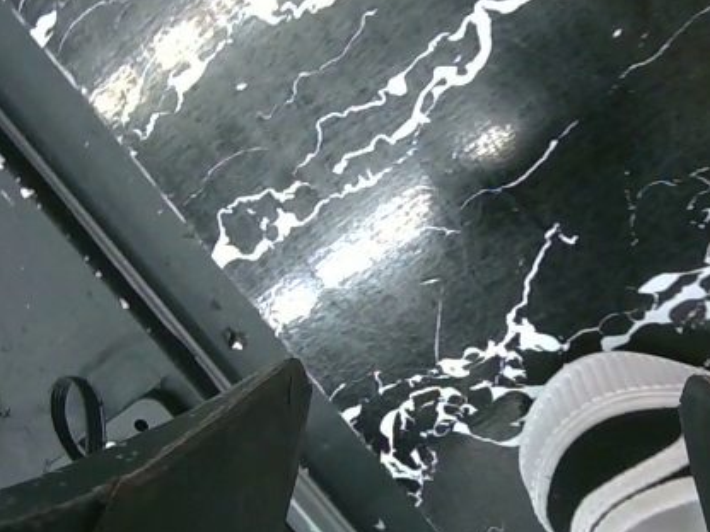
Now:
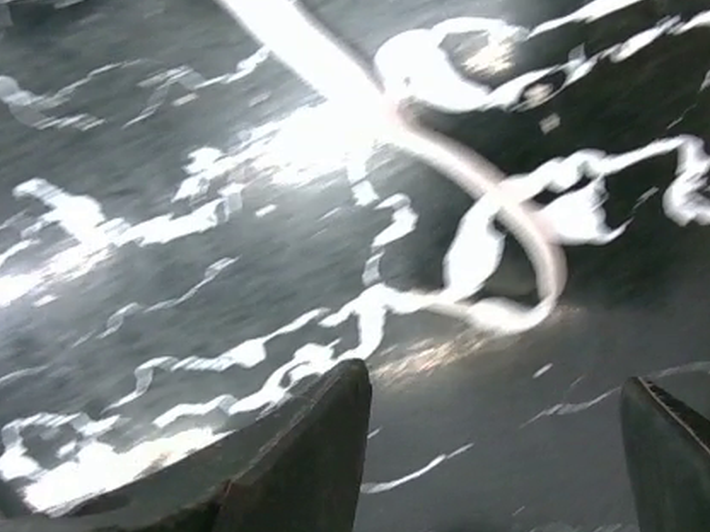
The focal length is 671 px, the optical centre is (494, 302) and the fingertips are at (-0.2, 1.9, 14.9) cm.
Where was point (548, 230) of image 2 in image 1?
out of view
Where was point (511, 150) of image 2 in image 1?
out of view
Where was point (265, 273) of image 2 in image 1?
[400, 13]
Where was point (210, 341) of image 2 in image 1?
[366, 86]
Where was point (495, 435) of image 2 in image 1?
[594, 105]
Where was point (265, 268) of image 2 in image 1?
[400, 9]
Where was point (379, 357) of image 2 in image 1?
[495, 58]
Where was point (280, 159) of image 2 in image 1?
out of view
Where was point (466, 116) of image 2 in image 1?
out of view
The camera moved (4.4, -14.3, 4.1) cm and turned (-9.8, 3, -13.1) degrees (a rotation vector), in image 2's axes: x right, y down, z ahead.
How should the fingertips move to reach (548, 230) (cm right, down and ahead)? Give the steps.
Match in image 1: out of view, so can't triangulate
Depth ≈ 16.6 cm
Right of the camera = (x - centre x) × depth / focal length = (548 - 494) × 16.6 / 671 = 1.3 cm
Down from the camera = (y - centre y) × depth / focal length = (230 - 302) × 16.6 / 671 = -1.8 cm
Offset = (right, down, depth) - fingertips = (1.3, -1.8, 16.6) - (-0.2, 1.9, 14.9) = (1.5, -3.7, 1.7) cm
Between the fingers? no
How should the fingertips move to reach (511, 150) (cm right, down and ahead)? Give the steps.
Match in image 1: out of view, so can't triangulate
Depth ≈ 15.8 cm
Right of the camera = (x - centre x) × depth / focal length = (511 - 494) × 15.8 / 671 = 0.4 cm
Down from the camera = (y - centre y) × depth / focal length = (150 - 302) × 15.8 / 671 = -3.6 cm
Offset = (right, down, depth) - fingertips = (0.4, -3.6, 15.8) - (-0.2, 1.9, 14.9) = (0.6, -5.5, 0.9) cm
Between the fingers? no
